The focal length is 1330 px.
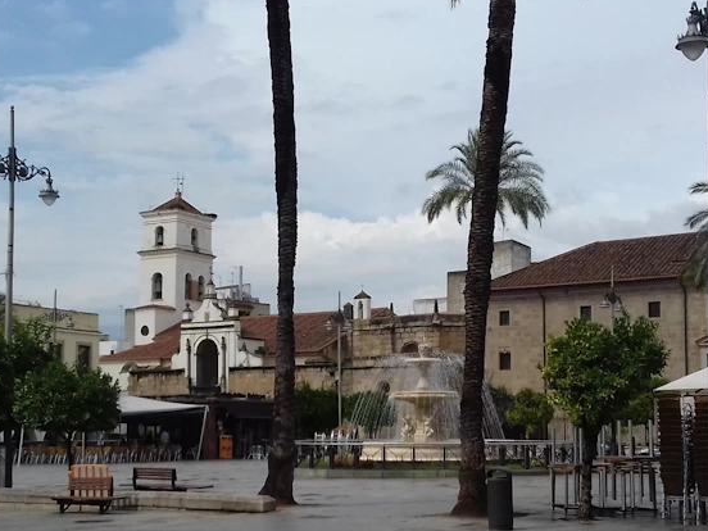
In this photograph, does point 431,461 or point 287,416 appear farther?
point 431,461

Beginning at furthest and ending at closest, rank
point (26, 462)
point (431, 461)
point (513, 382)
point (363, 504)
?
point (513, 382) → point (26, 462) → point (431, 461) → point (363, 504)

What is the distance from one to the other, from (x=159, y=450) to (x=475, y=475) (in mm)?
39338

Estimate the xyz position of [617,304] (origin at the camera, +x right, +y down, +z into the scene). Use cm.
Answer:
(1166, 173, 5911)

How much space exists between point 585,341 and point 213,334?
58594mm

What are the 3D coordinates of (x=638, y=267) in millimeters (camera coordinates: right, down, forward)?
(13064, 88, 61471)

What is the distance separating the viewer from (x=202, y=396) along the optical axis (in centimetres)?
6792

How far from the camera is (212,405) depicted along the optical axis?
65622 millimetres

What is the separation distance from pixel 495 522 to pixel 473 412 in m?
2.35

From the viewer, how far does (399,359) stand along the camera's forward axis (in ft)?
180

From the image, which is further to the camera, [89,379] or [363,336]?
[363,336]

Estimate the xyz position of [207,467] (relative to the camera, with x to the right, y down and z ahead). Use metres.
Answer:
(-5.37, 7.39, 48.62)

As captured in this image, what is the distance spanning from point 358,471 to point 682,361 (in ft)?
89.6

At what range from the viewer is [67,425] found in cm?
3058

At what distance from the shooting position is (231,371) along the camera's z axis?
7581 cm

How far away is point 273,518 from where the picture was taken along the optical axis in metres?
20.4

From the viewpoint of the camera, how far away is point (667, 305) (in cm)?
5950

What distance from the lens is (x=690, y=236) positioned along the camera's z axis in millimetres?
62478

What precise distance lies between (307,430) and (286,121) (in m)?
45.3

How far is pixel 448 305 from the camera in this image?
72.2 m

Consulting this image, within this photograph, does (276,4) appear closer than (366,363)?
Yes

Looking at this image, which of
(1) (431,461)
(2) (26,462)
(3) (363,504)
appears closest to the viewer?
(3) (363,504)

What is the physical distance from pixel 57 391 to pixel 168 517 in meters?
10.5
